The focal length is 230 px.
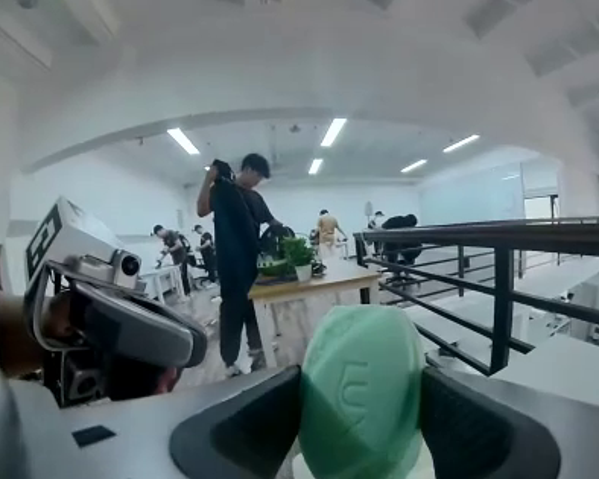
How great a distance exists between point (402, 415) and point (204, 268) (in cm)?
589.7

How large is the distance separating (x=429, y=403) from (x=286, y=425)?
0.06 m

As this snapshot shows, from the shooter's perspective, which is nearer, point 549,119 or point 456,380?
point 456,380

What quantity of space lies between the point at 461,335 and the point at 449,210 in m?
4.31

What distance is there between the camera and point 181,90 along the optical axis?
6.384ft

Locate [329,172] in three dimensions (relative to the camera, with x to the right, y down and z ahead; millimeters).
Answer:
(674, -1626, 5464)

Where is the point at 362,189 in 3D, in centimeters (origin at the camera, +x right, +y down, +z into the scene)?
(156.5, -130.7, 564.9)

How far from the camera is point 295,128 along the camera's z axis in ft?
13.65

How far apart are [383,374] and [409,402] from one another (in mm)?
16

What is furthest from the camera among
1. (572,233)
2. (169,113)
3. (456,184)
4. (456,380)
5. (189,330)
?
(456,184)

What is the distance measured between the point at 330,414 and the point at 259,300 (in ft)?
4.28

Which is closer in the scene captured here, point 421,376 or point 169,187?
point 421,376

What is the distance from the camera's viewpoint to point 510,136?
2.31 m

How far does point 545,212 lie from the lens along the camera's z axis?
3.39 m

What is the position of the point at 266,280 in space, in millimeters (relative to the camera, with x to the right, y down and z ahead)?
(-236, 286, 1637)

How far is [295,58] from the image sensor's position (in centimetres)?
198.0

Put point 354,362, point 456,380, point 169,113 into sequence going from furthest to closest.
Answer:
point 169,113, point 354,362, point 456,380

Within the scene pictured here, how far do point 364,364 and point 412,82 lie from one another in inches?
116.39

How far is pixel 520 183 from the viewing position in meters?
3.63

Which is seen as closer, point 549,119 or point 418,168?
point 549,119

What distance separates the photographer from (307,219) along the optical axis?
562.4 centimetres

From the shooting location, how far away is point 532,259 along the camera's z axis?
2715mm

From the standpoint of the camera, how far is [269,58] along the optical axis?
1.96 m
